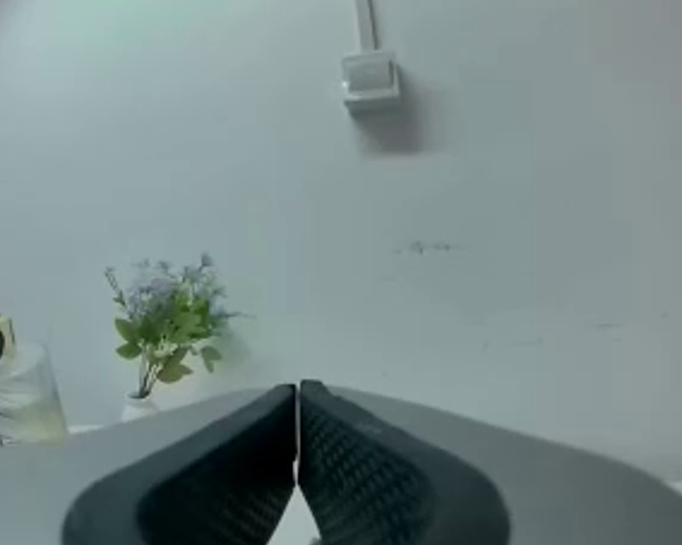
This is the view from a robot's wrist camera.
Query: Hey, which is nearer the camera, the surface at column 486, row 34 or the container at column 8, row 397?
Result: the container at column 8, row 397
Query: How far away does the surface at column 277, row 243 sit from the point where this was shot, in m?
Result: roughly 0.564 meters
